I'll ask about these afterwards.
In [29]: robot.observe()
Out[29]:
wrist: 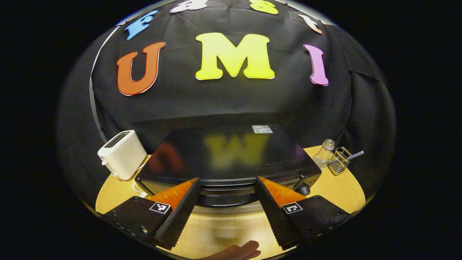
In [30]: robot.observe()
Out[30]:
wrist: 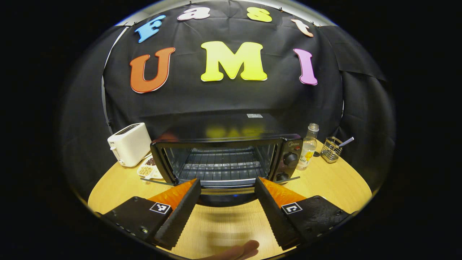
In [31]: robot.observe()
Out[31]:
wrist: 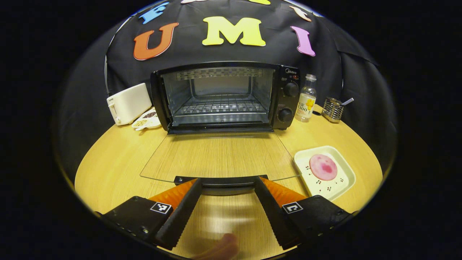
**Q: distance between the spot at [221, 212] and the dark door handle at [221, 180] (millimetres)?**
56

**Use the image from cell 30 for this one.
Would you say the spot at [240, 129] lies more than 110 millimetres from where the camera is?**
Yes.

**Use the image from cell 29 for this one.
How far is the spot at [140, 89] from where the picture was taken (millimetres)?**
360

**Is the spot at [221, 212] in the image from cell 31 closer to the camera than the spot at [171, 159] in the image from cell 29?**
Yes.

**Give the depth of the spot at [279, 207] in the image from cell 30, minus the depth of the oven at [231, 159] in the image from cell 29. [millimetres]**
-109

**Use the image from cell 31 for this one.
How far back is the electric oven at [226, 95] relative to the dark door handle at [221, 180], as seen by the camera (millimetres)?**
257

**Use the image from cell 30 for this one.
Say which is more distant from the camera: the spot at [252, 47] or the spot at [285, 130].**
spot at [252, 47]

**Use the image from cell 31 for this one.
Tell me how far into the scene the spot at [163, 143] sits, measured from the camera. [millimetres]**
253

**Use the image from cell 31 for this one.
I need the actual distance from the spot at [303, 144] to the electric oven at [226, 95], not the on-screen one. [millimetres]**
313

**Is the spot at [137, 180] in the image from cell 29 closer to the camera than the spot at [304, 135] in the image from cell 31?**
Yes.

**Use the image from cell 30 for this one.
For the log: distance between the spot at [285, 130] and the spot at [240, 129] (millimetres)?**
102

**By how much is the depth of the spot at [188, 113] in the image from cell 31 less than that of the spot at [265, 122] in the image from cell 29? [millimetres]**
206

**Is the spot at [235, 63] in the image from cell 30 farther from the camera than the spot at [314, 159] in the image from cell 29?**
Yes.

